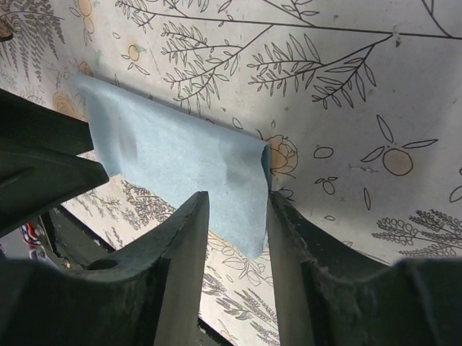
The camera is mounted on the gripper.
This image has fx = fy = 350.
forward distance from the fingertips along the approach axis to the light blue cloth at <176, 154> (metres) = 0.03
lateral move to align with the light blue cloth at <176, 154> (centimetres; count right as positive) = -3
